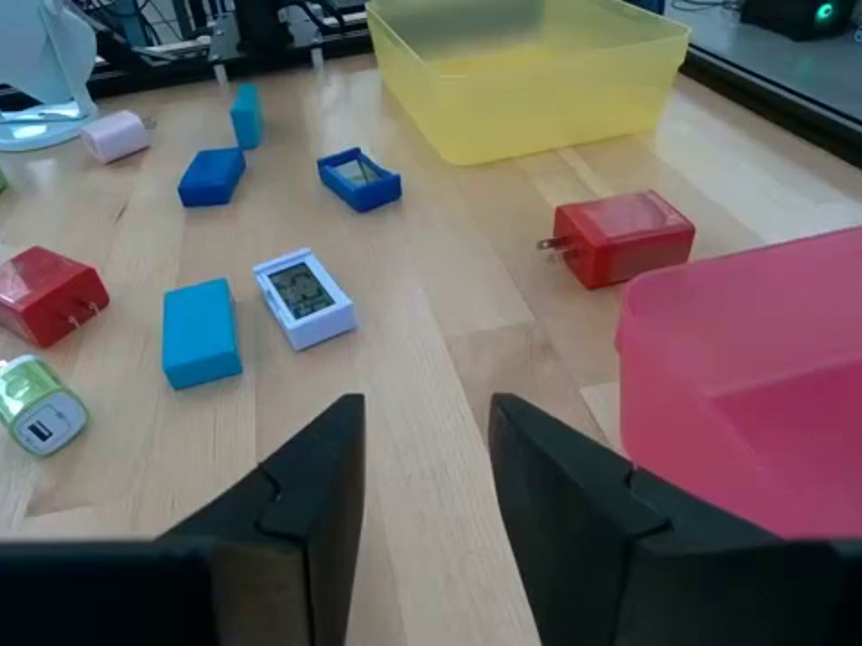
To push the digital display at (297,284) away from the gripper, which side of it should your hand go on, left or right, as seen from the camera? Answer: Right
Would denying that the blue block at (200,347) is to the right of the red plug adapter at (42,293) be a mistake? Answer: Yes
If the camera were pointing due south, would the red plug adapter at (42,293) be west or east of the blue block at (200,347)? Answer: East
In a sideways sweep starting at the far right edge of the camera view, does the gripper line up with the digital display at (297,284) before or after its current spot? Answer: After
